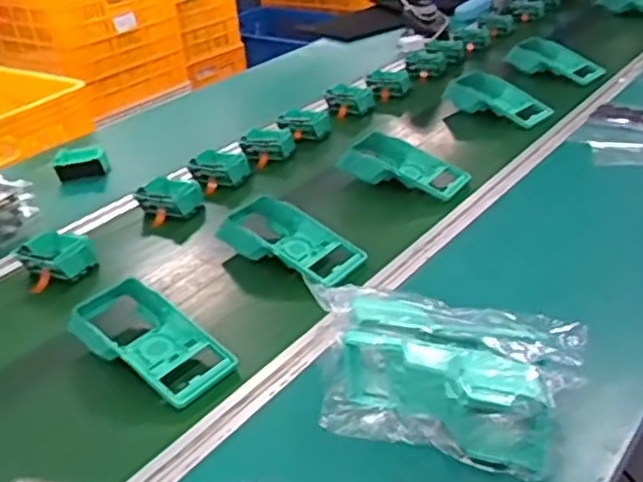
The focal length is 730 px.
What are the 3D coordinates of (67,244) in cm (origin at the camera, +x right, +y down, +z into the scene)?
(-32.1, 0.5, 94.9)

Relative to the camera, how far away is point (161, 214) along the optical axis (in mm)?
1043

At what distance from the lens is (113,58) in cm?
245.1

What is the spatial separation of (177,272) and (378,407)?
1.152 feet

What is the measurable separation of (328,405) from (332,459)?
0.056 meters

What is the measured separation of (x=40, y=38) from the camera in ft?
7.956

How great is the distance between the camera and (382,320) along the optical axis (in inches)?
25.75

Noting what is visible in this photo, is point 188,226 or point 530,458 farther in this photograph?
point 188,226

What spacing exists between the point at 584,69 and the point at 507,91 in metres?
0.266

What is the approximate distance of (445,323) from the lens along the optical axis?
640mm

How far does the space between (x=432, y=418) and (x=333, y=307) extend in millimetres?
135

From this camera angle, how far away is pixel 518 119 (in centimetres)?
125.3

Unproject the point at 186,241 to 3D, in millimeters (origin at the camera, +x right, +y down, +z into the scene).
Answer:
(-186, 1, 1025)

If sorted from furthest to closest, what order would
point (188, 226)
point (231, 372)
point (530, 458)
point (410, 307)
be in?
point (188, 226) > point (231, 372) > point (410, 307) > point (530, 458)

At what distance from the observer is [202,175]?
1.125 metres

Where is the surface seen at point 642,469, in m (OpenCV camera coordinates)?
(0.666, 0.474, 1.487)

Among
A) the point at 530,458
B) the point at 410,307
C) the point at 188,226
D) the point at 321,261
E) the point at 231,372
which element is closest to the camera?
the point at 530,458

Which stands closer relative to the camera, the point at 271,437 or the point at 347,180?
the point at 271,437

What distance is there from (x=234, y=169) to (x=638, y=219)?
67.0 centimetres

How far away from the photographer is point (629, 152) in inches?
44.00

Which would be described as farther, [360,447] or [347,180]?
[347,180]

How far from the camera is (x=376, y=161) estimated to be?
1.077 m

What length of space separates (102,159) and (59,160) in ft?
0.214
